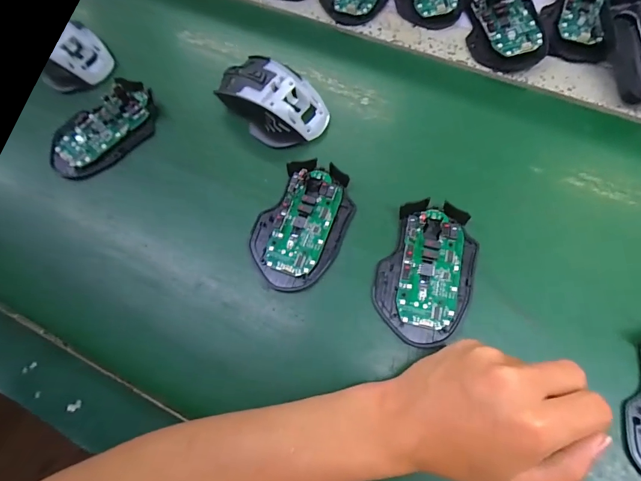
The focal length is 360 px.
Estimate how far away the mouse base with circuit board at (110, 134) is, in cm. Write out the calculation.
Opposite edges: (57, 172), (151, 89)
Physical size ≈ 12.6 cm
Apparent size = √((151 − 57)² + (172 − 89)²) = 125 px
Distance from the camera = focal length × physical size / apparent size = 360 × 12.6 / 125 = 36.3 cm
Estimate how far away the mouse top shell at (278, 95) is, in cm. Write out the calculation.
Opposite edges: (241, 64), (311, 141)
Physical size ≈ 10.0 cm
Apparent size = √((311 − 241)² + (141 − 64)²) = 104 px
Distance from the camera = focal length × physical size / apparent size = 360 × 10.0 / 104 = 34.6 cm
